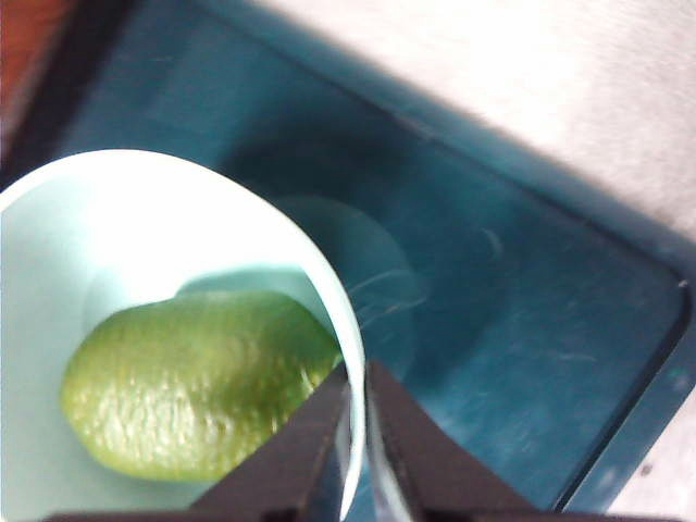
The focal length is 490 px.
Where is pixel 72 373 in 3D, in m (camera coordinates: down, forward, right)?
(0.030, 0.130, -0.075)

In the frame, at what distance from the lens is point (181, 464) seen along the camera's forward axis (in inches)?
4.72

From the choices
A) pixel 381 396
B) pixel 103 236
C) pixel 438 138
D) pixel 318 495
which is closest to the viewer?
pixel 318 495

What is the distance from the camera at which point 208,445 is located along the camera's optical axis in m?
0.117

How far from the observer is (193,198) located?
14.0 cm

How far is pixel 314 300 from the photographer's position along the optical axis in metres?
0.147

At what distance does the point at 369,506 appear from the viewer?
0.593 feet

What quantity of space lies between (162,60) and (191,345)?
0.408 feet

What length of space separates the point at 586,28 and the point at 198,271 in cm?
15.3

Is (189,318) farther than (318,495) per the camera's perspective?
Yes

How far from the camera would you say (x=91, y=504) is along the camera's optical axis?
14.9cm

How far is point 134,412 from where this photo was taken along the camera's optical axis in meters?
0.120

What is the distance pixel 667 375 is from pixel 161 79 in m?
0.208

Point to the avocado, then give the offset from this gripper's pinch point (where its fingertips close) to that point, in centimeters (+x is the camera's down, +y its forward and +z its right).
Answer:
(197, 381), offset (0.0, -0.5, -3.9)

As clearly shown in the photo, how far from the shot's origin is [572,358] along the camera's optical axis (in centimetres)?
16.7

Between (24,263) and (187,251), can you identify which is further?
(187,251)

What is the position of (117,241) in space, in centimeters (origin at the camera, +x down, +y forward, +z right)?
(-0.6, 15.4, -7.5)

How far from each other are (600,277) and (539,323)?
0.025 metres
